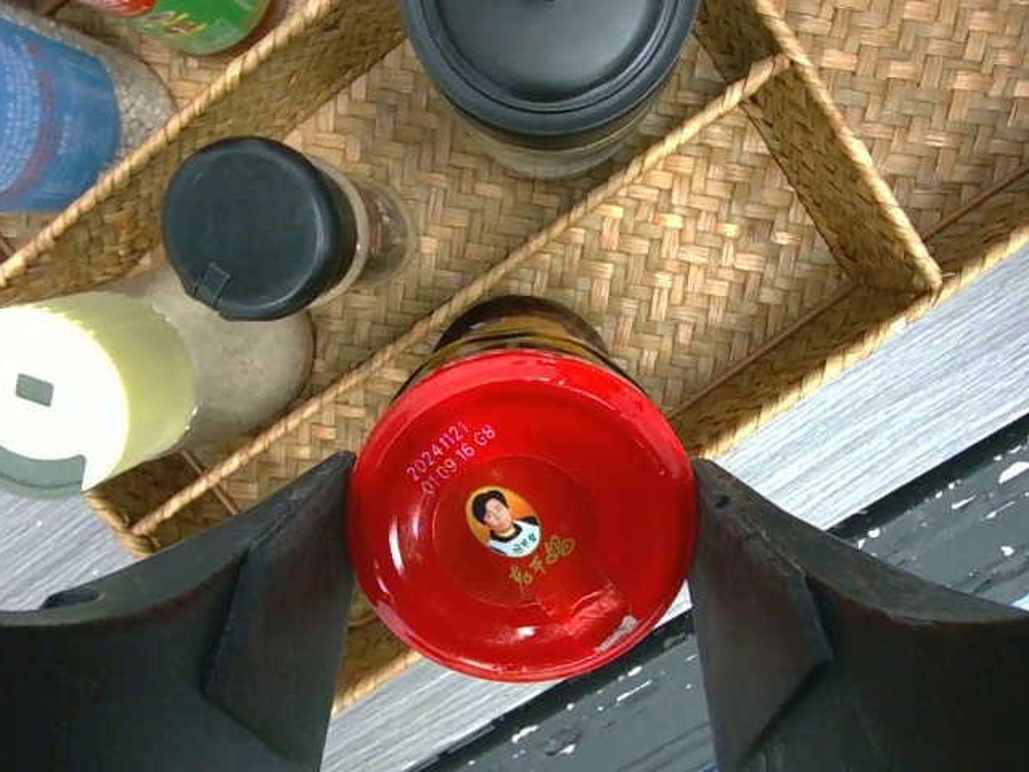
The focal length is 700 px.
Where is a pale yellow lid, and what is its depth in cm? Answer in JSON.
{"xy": [63, 373], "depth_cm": 15.9}
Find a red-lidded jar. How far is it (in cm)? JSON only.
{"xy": [523, 491], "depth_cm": 12.3}
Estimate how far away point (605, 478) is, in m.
0.122
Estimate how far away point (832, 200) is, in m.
0.227
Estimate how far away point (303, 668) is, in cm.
10.7
